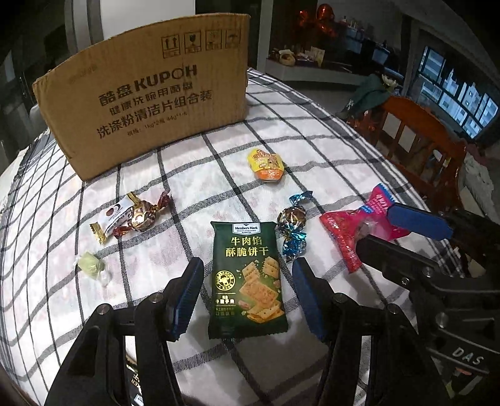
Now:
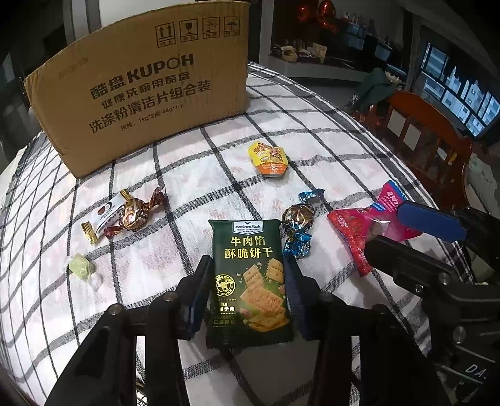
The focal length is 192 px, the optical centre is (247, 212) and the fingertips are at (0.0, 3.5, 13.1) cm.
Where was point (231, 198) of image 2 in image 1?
[231, 201]
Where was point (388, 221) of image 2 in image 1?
[376, 222]
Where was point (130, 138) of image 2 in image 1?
[136, 144]
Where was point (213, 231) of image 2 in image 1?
[214, 232]
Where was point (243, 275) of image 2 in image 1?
[242, 271]
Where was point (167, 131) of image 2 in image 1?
[171, 137]
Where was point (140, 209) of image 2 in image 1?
[148, 211]
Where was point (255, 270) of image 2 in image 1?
[253, 267]
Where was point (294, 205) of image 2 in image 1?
[287, 208]
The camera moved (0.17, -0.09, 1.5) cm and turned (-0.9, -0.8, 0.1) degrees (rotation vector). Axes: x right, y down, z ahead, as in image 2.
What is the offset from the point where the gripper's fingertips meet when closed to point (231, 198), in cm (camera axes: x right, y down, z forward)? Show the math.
In image 1: (231, 201)
Lens distortion: small
With the camera's turn undone = (231, 201) rotated by (0.9, 0.8, -0.1) degrees = (234, 198)
Shift in x = 234 - 231 = 3 px, too small to triangulate
Depth by eye ≈ 15.6 cm
Right of the camera = (x - centre x) * depth / focal length = (231 - 247) * 15.6 / 192 = -1.3 cm
Down from the camera = (y - centre y) * depth / focal length = (198 - 212) * 15.6 / 192 = -1.1 cm
From the fingertips = (right, down, depth) - fingertips = (-1.3, -1.1, 15.6) - (0.0, 3.5, 13.1) = (-1.3, -4.6, 2.5) cm
Between the fingers? no
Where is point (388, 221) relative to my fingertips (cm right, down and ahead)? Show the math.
In image 1: (376, 222)
Lens distortion: too large to triangulate
Depth by eye ≈ 11.9 cm
Right of the camera ≈ 10.8 cm
Down from the camera ≈ 0.7 cm
From the fingertips = (right, down, depth) - fingertips = (10.8, 0.7, 11.9) - (0.0, 3.5, 13.1) = (10.8, -2.8, -1.2) cm
Between the fingers? no
